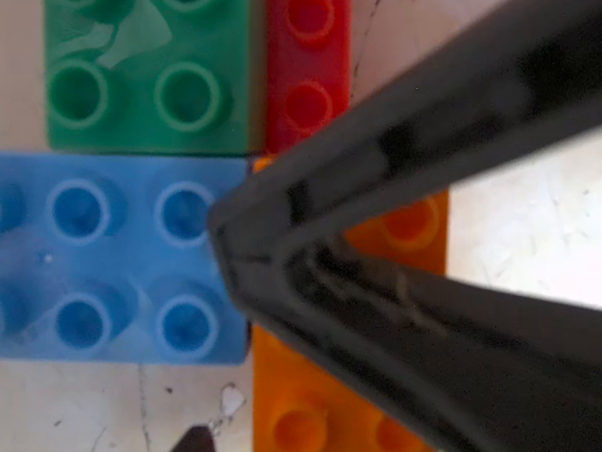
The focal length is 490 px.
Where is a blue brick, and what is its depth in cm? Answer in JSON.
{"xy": [9, 254], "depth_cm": 7.5}
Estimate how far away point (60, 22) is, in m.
0.076
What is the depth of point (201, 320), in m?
0.076
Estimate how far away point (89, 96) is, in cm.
7.7
